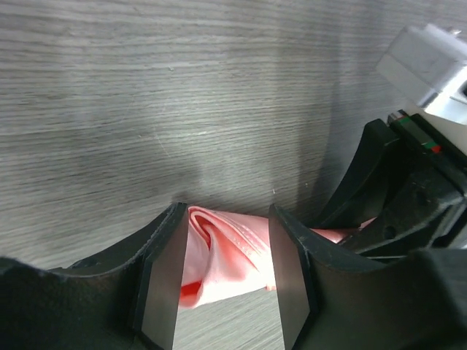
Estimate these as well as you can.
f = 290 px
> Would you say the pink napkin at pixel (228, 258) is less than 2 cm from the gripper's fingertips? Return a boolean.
false
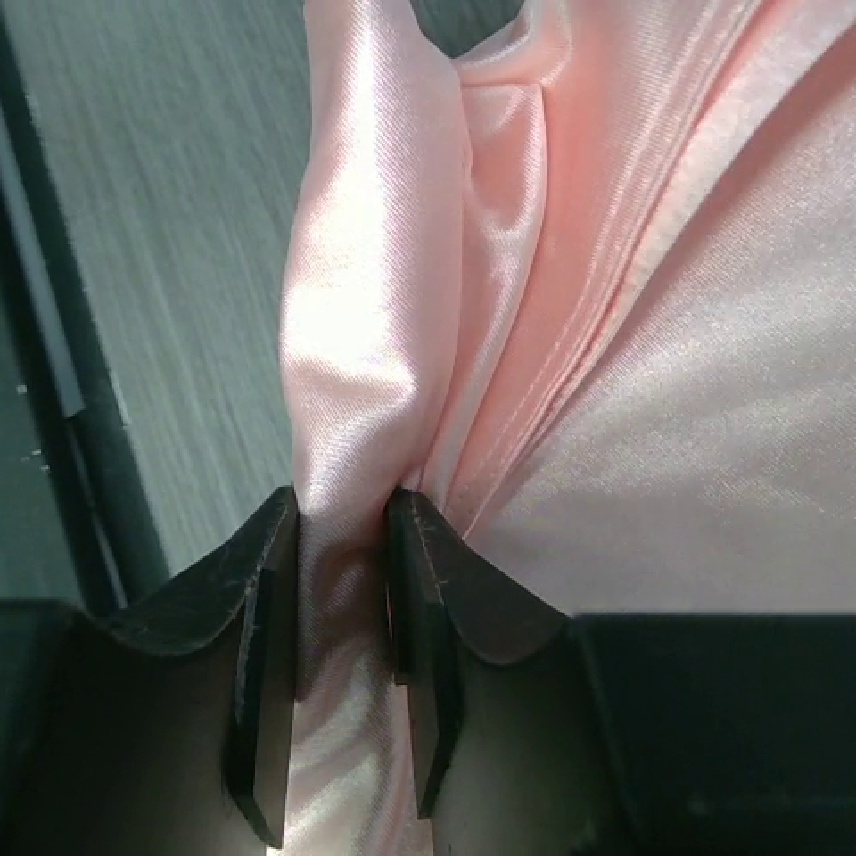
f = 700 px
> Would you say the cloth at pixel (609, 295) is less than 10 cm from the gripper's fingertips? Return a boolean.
true
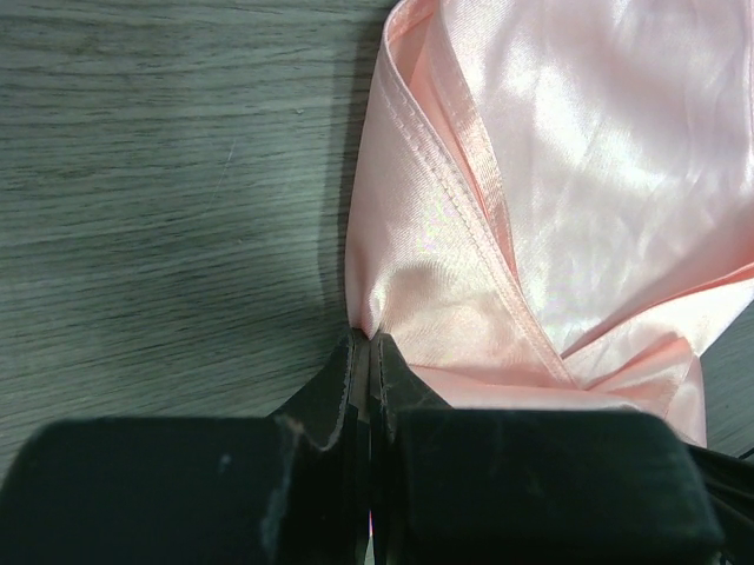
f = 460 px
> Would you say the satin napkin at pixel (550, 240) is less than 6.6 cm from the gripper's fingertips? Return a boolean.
false
